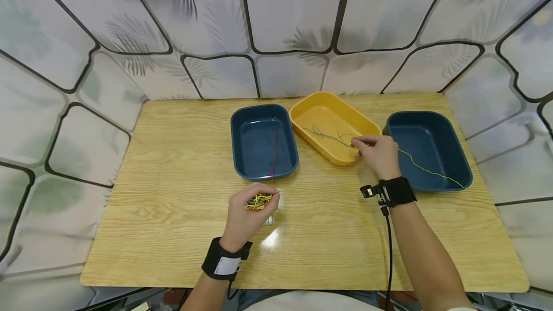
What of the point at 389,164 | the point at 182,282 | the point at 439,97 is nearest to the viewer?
the point at 389,164

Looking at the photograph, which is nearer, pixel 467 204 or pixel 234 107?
pixel 467 204

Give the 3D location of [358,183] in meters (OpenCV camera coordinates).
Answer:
(0.221, 0.084, 0.558)

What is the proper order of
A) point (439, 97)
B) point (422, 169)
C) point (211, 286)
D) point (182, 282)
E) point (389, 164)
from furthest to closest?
point (439, 97) → point (422, 169) → point (182, 282) → point (389, 164) → point (211, 286)

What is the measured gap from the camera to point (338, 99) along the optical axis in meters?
0.602

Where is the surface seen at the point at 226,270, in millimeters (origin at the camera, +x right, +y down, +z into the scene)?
(-82, 214, 347)

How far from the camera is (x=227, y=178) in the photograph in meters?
0.582

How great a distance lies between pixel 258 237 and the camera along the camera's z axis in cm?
50.2

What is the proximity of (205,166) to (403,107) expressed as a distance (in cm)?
64.9

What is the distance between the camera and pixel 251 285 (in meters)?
0.457

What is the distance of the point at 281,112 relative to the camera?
0.599m

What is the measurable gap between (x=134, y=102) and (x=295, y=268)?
2.338 ft

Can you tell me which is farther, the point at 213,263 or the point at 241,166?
the point at 241,166

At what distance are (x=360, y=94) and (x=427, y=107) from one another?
211 mm

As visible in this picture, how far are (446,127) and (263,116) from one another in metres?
0.500

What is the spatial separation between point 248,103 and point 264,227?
1.405 ft

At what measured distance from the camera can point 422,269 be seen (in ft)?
1.148

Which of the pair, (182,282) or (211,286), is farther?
(182,282)

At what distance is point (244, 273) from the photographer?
46.8 centimetres

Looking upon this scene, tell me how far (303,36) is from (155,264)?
0.683 meters

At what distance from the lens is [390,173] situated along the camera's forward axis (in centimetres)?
40.3

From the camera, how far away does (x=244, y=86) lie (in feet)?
2.044

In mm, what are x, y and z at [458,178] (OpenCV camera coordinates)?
(451, 63, 511)
